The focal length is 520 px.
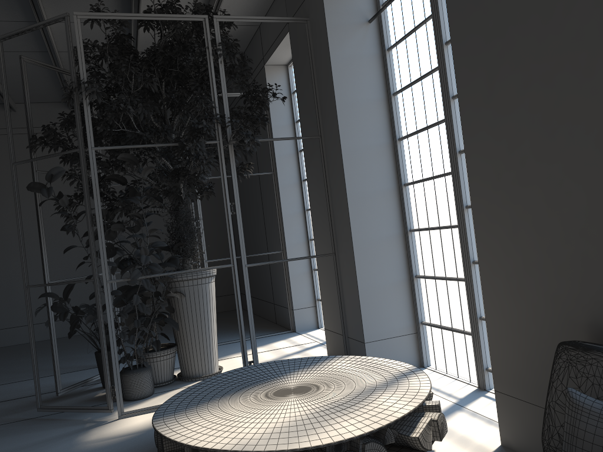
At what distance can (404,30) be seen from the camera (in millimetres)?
4523

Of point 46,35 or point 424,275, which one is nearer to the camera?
point 424,275

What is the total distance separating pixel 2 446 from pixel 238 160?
6.31 metres

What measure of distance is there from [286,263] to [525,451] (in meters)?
4.79

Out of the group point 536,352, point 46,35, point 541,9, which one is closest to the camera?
point 541,9

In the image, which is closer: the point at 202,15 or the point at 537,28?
the point at 537,28

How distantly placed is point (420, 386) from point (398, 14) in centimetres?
319

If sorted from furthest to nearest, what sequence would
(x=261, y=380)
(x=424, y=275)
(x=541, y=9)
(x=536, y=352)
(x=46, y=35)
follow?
(x=46, y=35) → (x=424, y=275) → (x=261, y=380) → (x=536, y=352) → (x=541, y=9)

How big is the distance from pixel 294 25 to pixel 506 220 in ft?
11.8

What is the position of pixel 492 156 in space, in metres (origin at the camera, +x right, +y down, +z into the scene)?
(1.03, -0.37, 2.80)

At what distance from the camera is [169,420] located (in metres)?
2.97

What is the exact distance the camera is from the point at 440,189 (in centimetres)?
428

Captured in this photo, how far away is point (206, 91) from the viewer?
514cm

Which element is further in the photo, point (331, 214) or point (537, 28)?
point (331, 214)

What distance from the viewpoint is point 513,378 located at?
2.83 metres

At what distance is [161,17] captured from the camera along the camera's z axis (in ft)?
15.1

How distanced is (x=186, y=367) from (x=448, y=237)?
2.91 metres

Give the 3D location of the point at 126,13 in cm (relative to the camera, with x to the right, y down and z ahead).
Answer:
(-150, -183, 450)

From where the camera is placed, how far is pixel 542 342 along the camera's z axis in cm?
260

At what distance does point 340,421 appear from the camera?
2.65 m

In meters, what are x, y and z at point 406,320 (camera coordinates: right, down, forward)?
(0.96, 0.86, 4.77)

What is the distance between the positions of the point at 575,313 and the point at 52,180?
3804 mm

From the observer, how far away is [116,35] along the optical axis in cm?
577
